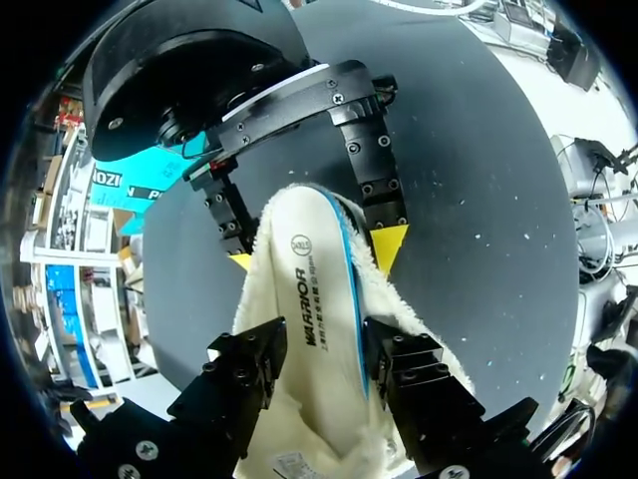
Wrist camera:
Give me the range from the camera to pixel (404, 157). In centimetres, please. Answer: Close to 14.1 cm.
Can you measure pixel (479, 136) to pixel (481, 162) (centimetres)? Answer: Close to 2.5 cm.
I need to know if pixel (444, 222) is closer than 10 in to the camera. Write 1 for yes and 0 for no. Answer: 1
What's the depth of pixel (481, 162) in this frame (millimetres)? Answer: I'd say 117 mm.
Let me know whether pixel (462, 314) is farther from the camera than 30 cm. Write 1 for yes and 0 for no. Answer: 0
